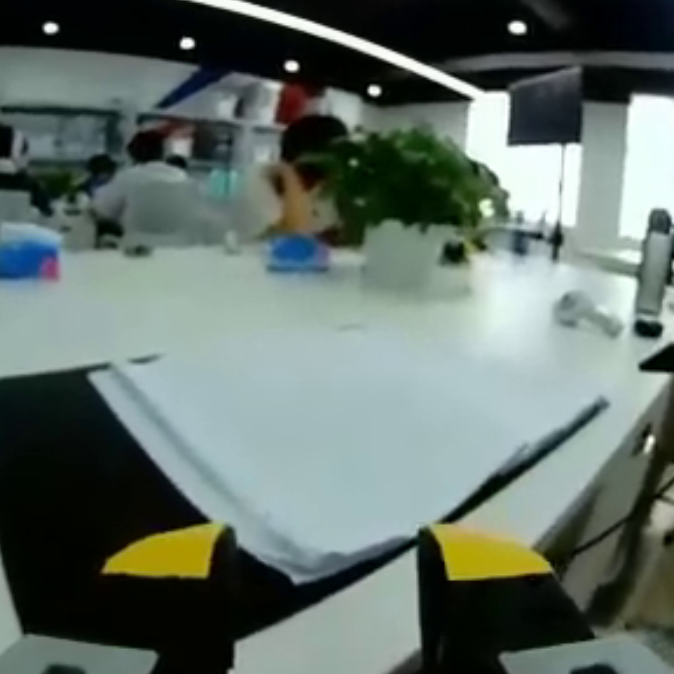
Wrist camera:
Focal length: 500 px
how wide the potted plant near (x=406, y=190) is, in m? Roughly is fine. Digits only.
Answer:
0.29
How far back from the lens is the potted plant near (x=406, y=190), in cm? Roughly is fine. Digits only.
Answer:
85
